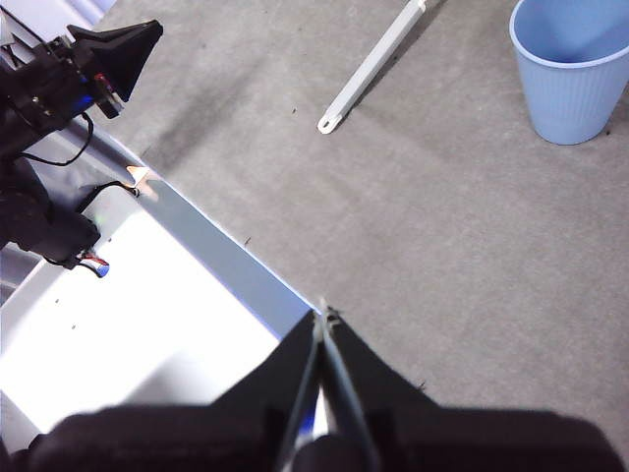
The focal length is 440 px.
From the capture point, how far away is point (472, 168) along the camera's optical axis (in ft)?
1.25

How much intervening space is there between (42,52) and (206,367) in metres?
0.31

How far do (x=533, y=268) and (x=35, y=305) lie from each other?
539mm

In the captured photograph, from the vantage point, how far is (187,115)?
553mm

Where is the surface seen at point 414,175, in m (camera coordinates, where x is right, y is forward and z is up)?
(0.083, 0.401, 0.053)

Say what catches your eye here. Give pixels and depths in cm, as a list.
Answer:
- brush handle (378, 59): 44.9 cm
- cup (572, 69): 26.7 cm

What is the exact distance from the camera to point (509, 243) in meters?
0.35

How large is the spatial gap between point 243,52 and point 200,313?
32.8cm

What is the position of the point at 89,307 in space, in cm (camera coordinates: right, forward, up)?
(-25.9, 49.6, -8.1)

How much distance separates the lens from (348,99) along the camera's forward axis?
1.472 feet

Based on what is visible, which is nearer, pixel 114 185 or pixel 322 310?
pixel 322 310

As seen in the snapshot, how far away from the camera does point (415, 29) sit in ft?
1.52

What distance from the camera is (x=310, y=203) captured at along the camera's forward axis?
0.43 meters

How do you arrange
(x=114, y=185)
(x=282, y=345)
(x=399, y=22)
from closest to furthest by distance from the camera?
(x=282, y=345)
(x=399, y=22)
(x=114, y=185)

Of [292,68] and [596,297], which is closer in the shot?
[596,297]

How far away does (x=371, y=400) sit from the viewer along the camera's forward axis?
81 millimetres

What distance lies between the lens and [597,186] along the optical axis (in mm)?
336

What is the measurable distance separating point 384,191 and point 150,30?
0.867ft
